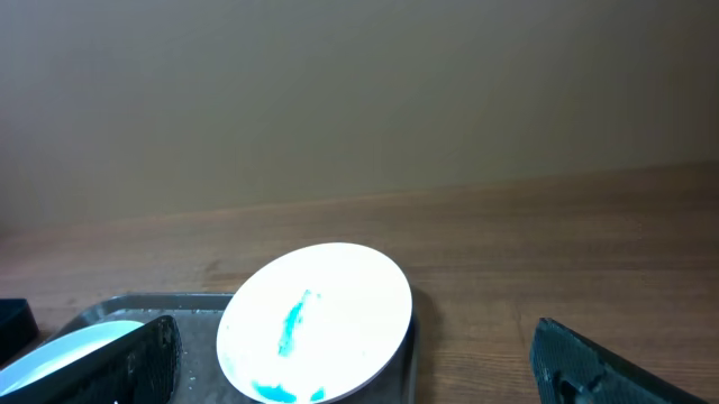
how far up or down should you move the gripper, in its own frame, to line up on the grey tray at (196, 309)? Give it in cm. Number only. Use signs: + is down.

21.8

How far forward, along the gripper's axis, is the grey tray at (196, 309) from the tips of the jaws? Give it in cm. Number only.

25.7

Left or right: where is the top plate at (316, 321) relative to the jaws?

left

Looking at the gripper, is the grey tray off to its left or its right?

left

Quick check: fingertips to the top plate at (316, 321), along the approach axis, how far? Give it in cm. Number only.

20.1

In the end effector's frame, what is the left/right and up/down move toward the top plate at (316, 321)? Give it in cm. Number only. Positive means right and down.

(-4.0, 18.3)

